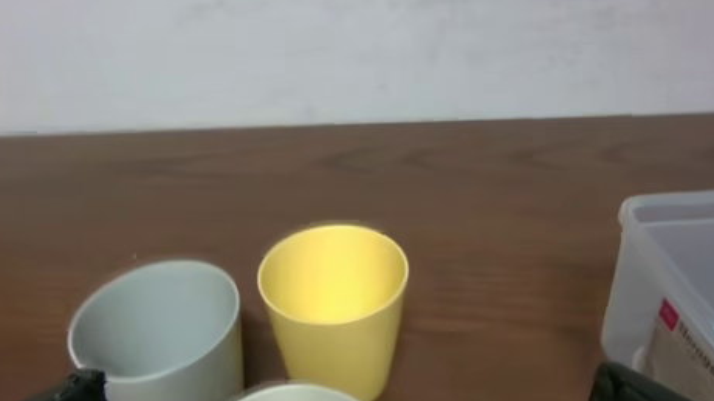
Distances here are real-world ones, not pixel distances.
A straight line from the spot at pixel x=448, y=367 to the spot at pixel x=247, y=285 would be 0.157m long.
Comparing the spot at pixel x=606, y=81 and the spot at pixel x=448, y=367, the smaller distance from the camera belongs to the spot at pixel x=448, y=367.
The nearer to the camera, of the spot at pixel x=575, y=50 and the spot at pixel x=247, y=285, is the spot at pixel x=247, y=285.
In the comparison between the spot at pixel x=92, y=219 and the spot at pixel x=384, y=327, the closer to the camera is the spot at pixel x=384, y=327.
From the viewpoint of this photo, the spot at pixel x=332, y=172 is 0.517m away.
